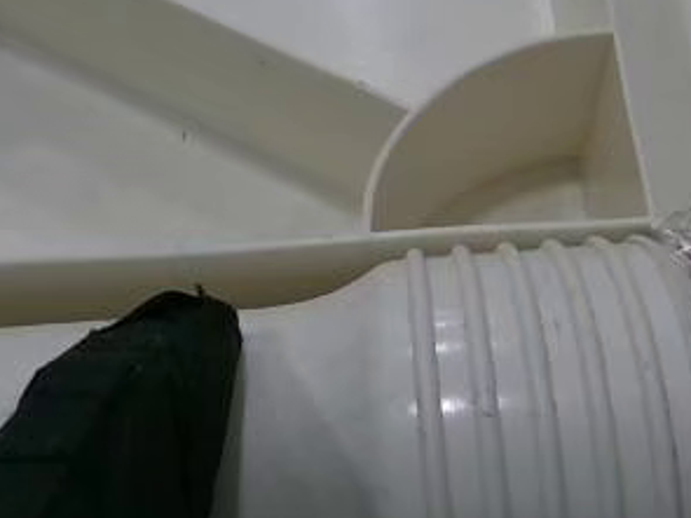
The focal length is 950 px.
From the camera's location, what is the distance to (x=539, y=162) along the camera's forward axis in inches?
6.22

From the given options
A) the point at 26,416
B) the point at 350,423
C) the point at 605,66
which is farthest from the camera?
the point at 605,66

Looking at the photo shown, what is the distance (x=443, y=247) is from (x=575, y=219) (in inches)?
1.80

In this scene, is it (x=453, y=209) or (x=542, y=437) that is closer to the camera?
(x=542, y=437)

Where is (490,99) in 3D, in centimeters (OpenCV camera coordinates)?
(2.1, -2.4, 14.0)

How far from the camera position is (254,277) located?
11.9 centimetres

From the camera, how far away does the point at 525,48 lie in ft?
0.434

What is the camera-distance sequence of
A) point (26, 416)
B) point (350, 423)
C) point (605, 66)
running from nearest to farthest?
1. point (26, 416)
2. point (350, 423)
3. point (605, 66)

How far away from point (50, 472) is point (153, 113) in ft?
0.366

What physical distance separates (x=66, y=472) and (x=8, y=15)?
0.126 m

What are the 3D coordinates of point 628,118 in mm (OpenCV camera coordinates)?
(40, -20, 132)

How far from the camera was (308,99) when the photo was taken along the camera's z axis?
14.5 centimetres

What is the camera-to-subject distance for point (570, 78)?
141 mm

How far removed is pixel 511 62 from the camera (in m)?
0.134

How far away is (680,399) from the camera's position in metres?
0.096

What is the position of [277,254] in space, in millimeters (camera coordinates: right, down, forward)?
(-8, -1, 117)

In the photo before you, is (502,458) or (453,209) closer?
(502,458)

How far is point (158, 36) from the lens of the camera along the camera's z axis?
0.504 ft

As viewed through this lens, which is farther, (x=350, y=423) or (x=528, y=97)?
(x=528, y=97)

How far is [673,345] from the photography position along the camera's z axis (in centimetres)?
9.8

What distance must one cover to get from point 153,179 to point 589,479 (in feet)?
0.326

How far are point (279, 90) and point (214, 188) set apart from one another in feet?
0.085

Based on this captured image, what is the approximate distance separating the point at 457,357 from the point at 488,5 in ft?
0.316
